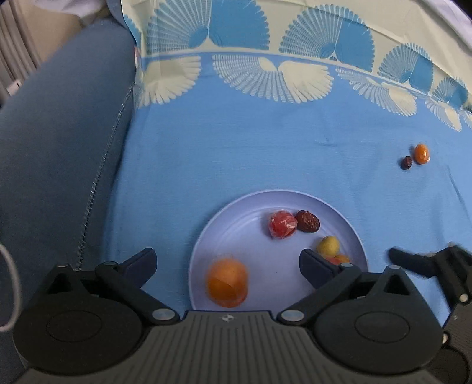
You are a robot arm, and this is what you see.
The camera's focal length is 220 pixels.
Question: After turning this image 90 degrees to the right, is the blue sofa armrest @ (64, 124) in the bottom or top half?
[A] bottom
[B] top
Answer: [B] top

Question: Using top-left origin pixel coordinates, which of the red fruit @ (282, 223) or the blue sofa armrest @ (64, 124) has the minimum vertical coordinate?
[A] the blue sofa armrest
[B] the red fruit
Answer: [A] the blue sofa armrest

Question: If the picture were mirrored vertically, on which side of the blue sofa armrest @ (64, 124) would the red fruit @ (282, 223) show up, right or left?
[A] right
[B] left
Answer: [A] right

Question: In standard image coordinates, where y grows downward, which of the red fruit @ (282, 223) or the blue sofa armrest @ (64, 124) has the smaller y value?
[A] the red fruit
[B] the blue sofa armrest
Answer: [B] the blue sofa armrest

